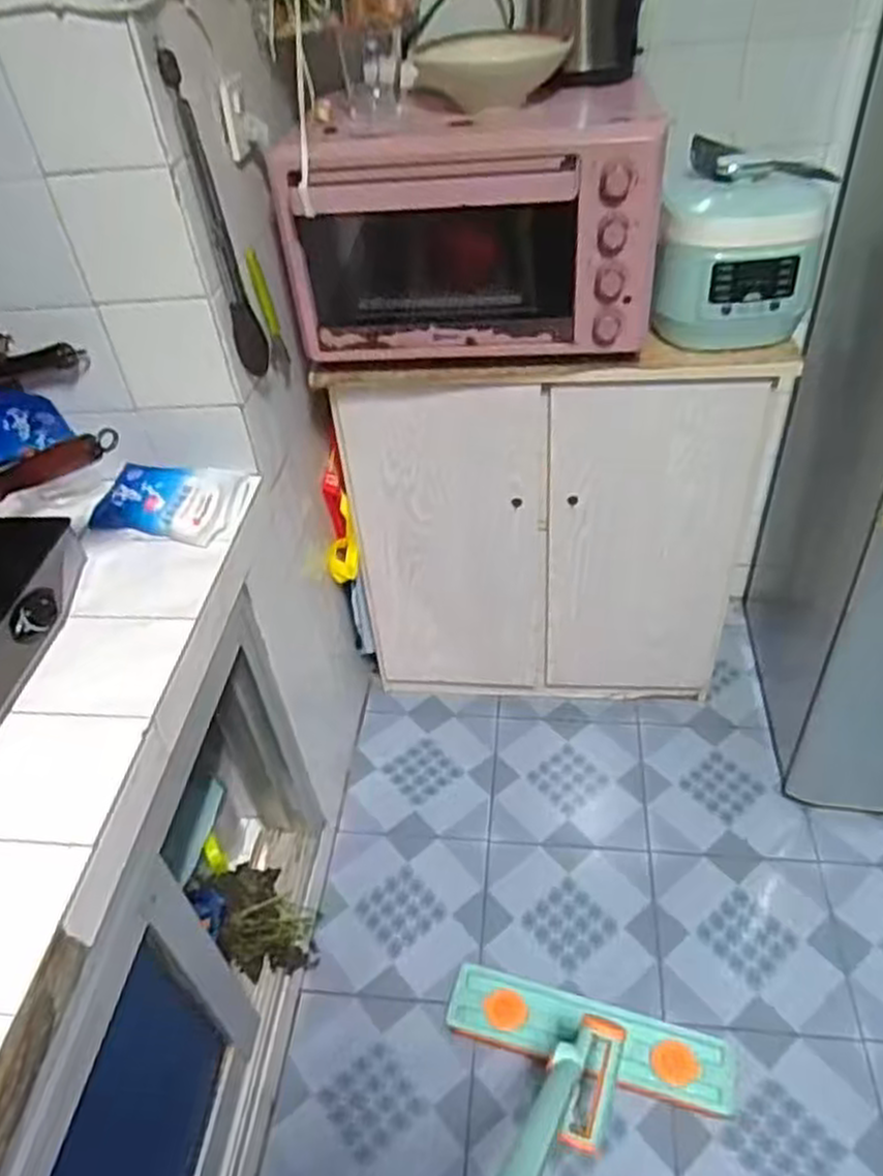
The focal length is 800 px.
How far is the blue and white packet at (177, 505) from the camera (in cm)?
109.1
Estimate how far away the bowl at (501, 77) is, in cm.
114.1
